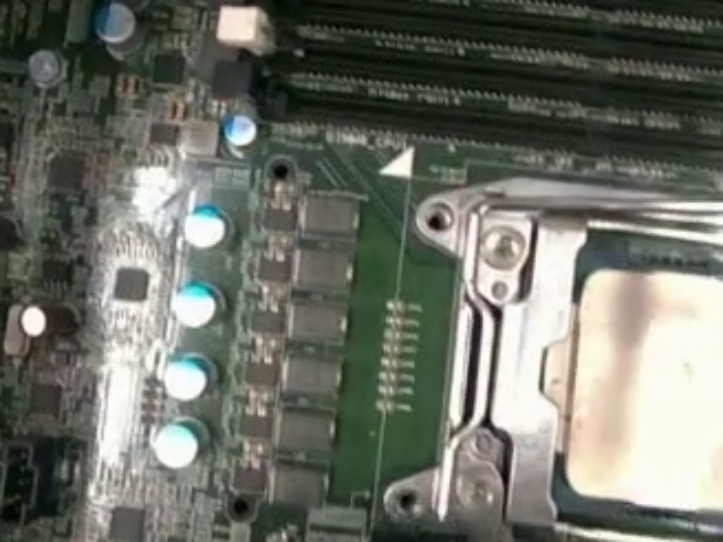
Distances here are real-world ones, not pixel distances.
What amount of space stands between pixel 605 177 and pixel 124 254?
0.098 metres

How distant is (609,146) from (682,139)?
15 mm

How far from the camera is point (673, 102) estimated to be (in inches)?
6.91

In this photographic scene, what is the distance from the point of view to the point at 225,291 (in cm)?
17.5

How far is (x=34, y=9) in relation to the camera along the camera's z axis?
0.583 feet

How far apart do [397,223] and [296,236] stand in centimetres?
2.0

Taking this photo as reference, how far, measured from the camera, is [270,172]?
0.176 metres

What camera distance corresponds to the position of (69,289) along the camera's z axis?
17.5 centimetres

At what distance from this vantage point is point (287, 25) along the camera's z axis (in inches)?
6.62

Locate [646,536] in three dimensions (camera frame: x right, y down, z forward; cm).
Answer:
(5.5, 5.1, 17.0)

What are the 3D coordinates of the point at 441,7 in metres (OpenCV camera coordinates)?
(0.016, -0.054, 0.176)

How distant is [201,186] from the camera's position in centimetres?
17.6

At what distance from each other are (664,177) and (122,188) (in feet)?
0.358

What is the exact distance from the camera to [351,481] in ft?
0.568
